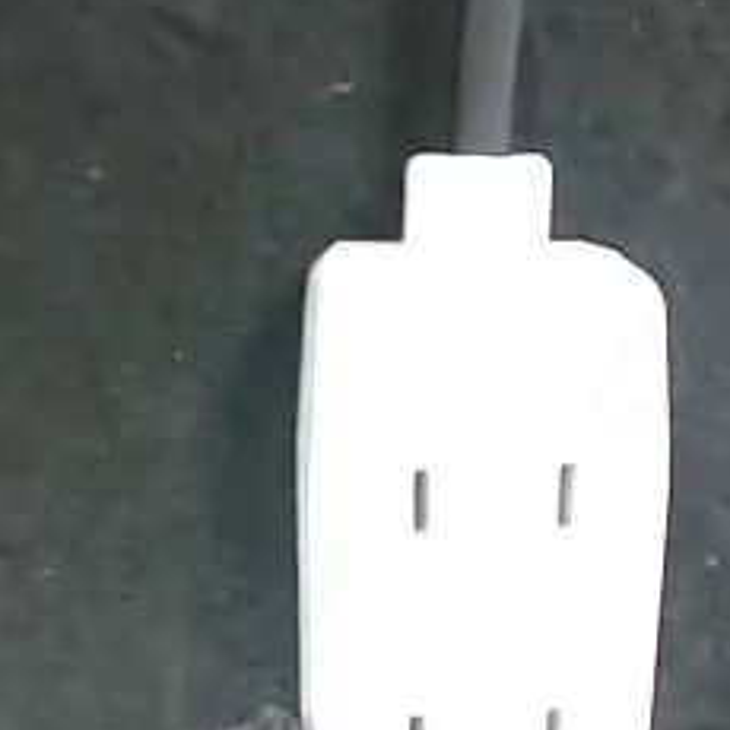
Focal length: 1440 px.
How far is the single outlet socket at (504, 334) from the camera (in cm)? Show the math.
Actual size ≈ 3.0 cm
Edges: (303, 334), (664, 334)
Apparent size = 664 - 303 = 361 px
Distance from the camera = focal length · actual size / apparent size = 1440 · 3.0 / 361 = 12.0 cm
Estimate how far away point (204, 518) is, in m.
0.13
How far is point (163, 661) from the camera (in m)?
0.13
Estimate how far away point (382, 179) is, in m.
0.12
